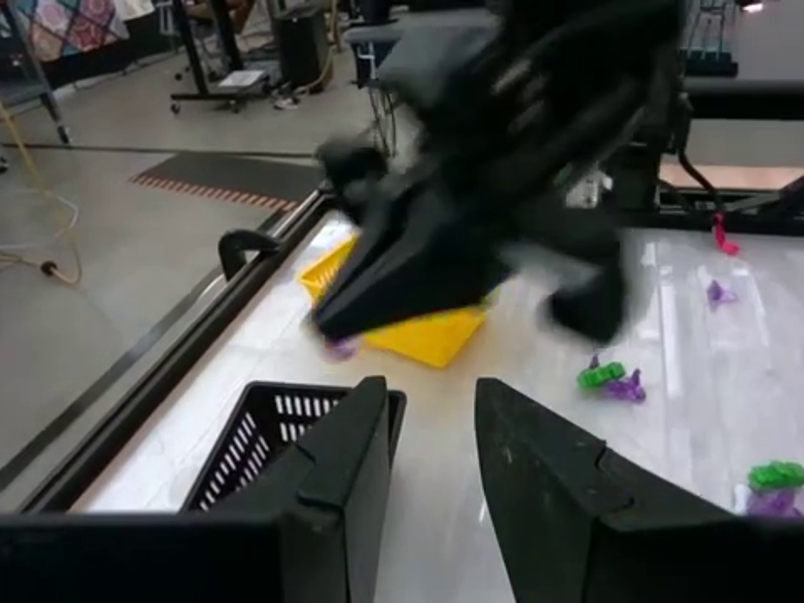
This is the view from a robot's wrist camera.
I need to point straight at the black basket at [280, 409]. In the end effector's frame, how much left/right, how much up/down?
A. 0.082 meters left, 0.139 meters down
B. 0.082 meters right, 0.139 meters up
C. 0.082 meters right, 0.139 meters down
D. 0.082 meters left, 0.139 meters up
A.
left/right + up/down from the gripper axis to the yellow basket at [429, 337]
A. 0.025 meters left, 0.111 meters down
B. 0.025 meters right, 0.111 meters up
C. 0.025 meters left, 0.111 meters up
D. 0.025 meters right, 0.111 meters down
D.
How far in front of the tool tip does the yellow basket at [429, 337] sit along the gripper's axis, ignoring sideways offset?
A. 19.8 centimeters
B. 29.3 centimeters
B.
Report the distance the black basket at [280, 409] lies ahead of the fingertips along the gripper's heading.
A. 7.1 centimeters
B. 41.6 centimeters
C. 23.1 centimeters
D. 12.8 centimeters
C.
